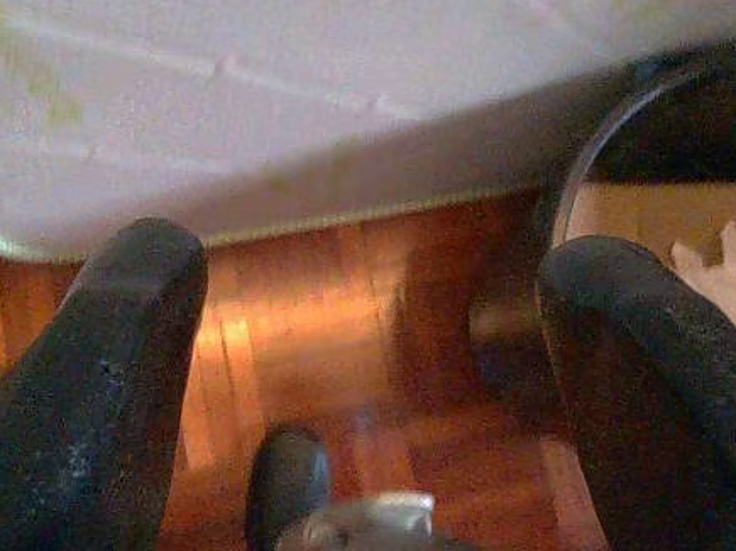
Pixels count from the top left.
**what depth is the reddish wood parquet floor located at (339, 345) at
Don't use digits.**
Sixty-four centimetres.

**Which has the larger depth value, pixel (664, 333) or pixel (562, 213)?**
Pixel (562, 213).

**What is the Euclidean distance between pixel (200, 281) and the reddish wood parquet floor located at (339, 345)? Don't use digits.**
Fifty-four centimetres.

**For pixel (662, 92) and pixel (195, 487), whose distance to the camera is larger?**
Pixel (195, 487).

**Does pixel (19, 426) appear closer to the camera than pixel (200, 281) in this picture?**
Yes.

